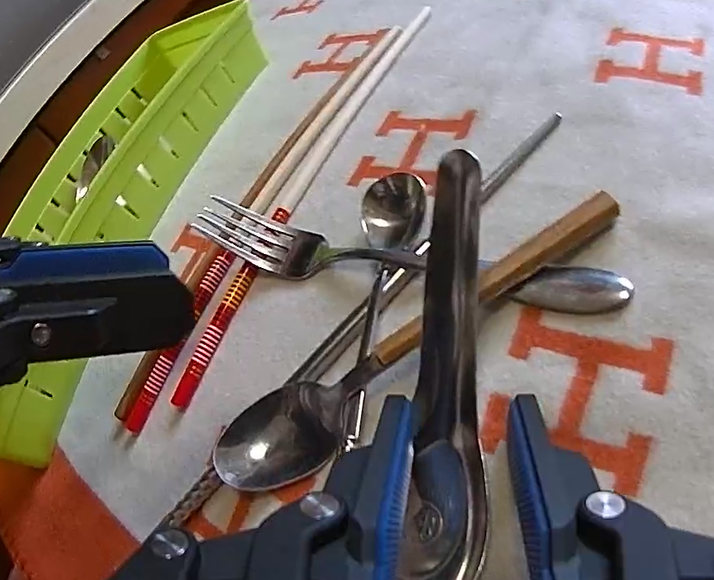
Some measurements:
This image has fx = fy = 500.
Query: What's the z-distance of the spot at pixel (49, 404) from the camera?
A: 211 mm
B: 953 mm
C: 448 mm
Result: A
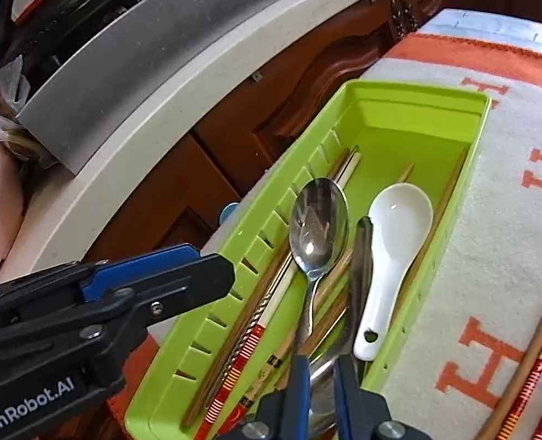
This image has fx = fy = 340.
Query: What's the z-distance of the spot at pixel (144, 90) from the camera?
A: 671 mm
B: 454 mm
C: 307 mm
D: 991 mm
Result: C
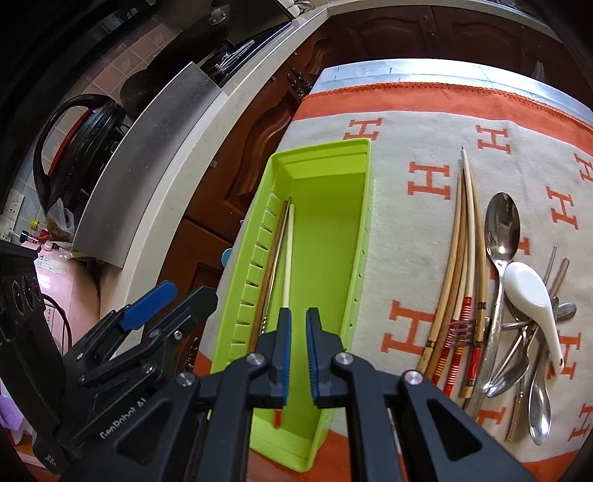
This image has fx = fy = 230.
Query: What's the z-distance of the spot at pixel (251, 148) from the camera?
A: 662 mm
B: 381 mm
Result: B
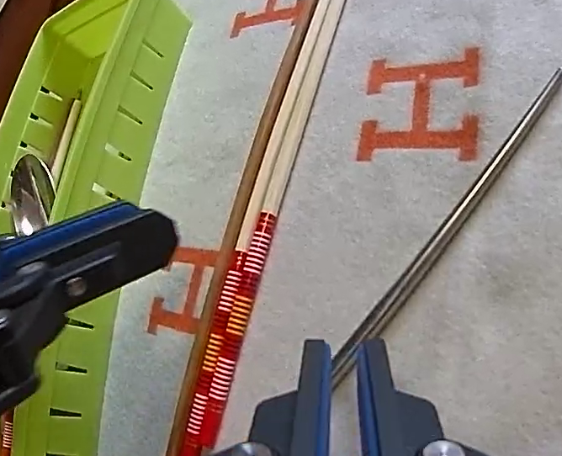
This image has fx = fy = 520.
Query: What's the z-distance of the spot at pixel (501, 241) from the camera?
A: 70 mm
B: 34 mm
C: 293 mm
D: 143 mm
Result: D
